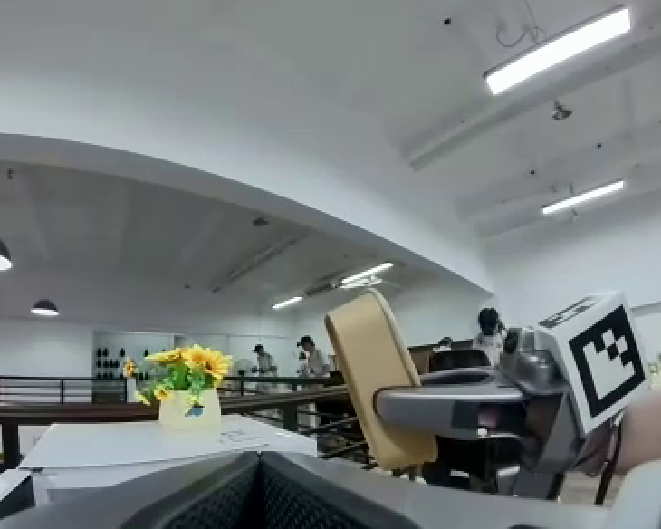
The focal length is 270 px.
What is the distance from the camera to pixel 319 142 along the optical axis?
7.264 ft

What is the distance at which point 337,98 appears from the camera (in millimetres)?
2656

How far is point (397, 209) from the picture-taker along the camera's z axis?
2.772 metres

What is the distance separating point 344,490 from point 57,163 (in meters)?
1.669

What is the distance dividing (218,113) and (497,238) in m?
4.866

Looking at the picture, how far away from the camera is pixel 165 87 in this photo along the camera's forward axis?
1342 millimetres

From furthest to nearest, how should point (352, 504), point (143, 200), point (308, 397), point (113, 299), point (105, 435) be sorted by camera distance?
point (113, 299), point (143, 200), point (308, 397), point (105, 435), point (352, 504)

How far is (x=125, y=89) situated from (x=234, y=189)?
2.784ft

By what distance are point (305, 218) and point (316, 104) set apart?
48.17 inches

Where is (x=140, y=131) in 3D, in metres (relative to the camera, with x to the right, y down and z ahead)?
(-0.900, -0.721, 1.134)

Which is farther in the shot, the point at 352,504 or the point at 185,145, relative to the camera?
the point at 185,145

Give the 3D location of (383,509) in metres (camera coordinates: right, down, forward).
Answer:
(0.017, 0.061, 0.054)

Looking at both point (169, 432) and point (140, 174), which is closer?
point (169, 432)

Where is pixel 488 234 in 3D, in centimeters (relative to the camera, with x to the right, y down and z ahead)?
(282.1, -59.7, 487.6)

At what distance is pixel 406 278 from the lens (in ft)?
18.124

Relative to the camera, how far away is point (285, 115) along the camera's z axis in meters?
2.028

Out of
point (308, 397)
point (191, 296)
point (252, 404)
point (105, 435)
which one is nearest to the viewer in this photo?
point (105, 435)

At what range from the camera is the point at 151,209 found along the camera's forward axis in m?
3.208

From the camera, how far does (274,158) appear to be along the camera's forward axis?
68.63 inches

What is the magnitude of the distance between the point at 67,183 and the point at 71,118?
2.338m

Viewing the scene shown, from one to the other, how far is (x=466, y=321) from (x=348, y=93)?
4.039m

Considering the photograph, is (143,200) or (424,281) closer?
(143,200)

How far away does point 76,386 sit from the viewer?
11.304 ft
